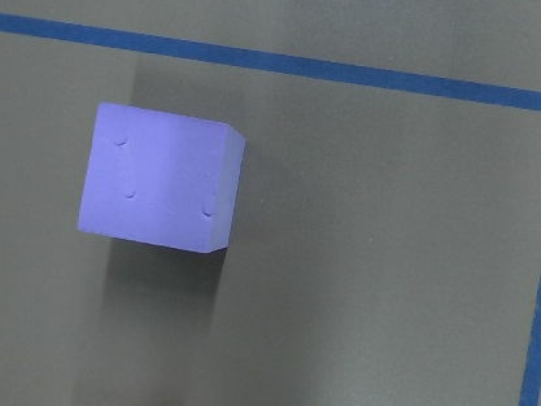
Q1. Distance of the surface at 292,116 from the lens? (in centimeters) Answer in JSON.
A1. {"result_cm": 33.0}

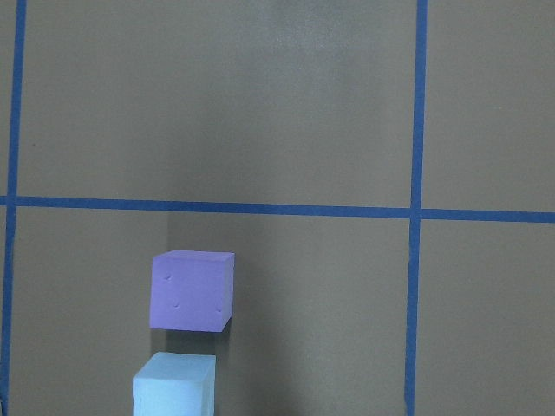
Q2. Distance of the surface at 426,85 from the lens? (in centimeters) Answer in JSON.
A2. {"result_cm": 39.0}

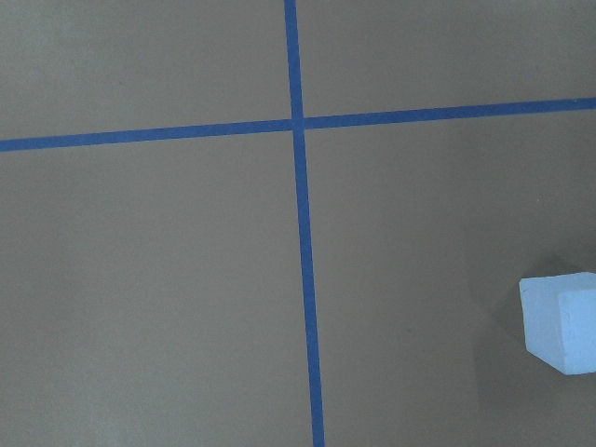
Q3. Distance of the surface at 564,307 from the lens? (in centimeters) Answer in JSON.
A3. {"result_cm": 30.8}

